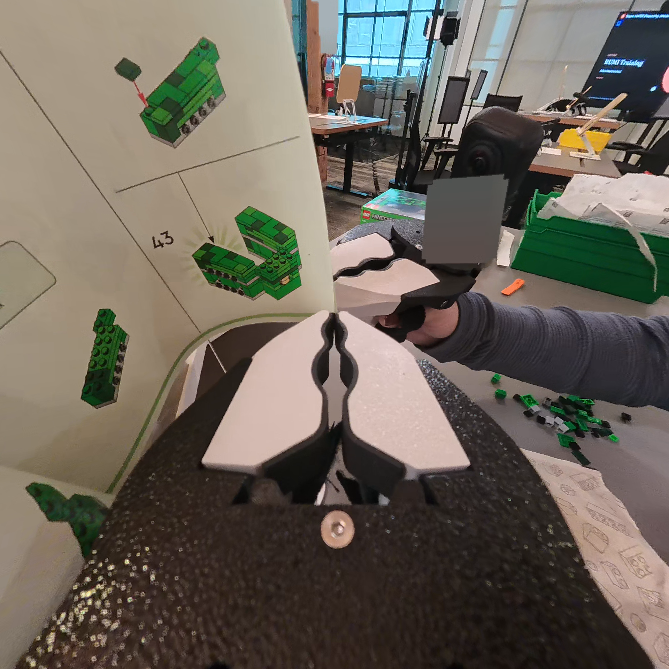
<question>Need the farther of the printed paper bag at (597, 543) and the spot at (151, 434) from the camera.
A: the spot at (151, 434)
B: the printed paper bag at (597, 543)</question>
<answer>B</answer>
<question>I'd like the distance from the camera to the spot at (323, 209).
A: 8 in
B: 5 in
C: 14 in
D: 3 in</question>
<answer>B</answer>
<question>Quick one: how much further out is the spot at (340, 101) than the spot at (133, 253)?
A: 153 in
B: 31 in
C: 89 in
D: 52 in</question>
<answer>C</answer>
